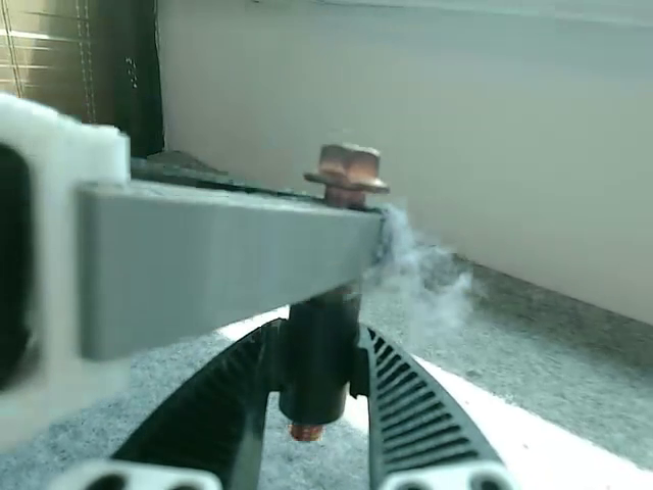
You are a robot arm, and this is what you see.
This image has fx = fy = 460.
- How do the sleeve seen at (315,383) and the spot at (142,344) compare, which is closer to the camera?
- the spot at (142,344)
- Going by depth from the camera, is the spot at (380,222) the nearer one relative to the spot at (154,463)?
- no
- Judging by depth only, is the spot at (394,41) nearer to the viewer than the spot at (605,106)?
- no
